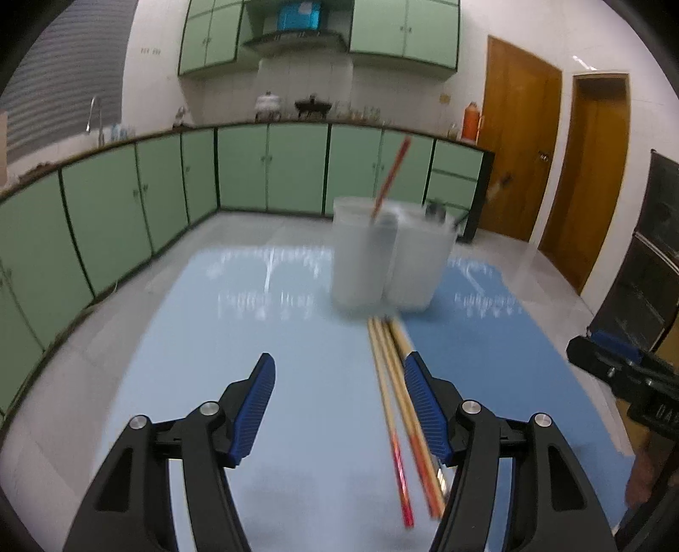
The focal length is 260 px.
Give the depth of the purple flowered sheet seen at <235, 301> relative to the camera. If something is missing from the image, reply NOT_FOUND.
NOT_FOUND

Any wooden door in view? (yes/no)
Yes.

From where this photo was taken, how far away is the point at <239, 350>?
0.3 metres.

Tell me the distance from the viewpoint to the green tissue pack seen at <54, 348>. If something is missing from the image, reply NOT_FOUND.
NOT_FOUND

